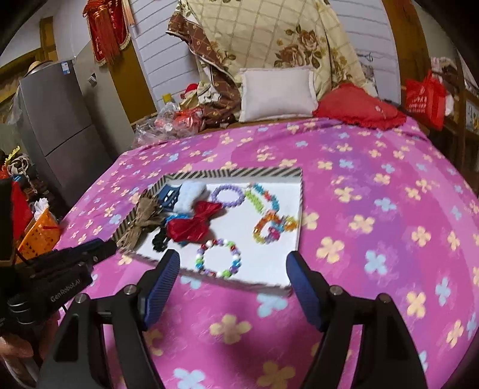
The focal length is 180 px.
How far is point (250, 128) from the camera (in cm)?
65.5
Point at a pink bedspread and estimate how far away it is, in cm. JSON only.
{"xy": [381, 222], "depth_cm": 21.4}
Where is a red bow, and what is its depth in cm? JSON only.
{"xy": [192, 230], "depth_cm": 28.6}
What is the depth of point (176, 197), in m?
0.374
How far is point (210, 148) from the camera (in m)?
0.599
